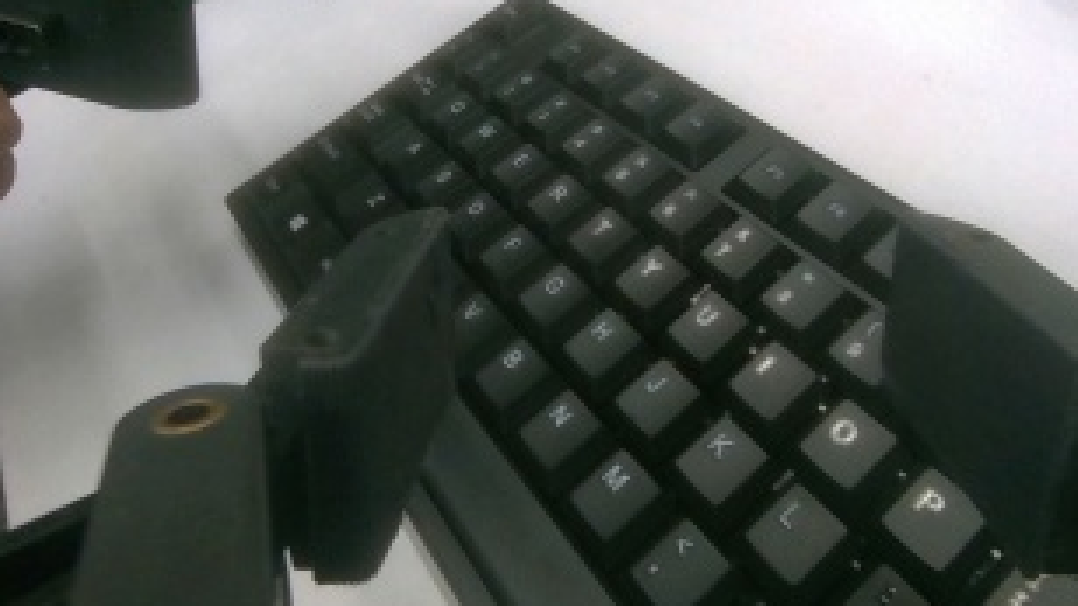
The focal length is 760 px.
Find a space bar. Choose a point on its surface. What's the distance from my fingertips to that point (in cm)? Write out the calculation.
Where the fingertips would meet: pixel (661, 254), depth ≈ 11.2 cm
Space bar: pixel (547, 590), depth ≈ 13.9 cm
Forward = object depth - fingertip depth = 13.9 - 11.2 = 2.7 cm
Right of the fingertips ≈ -1.9 cm
Down from the fingertips ≈ 6.3 cm
Straight-line distance = √(forward² + right² + down²) = √(2.7² + (-1.9)² + 6.3²) = 7.1 cm
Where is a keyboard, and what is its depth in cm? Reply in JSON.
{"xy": [680, 478], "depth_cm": 14.5}
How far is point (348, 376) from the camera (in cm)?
6.5
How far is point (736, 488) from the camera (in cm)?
14.1
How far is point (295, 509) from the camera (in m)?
0.067
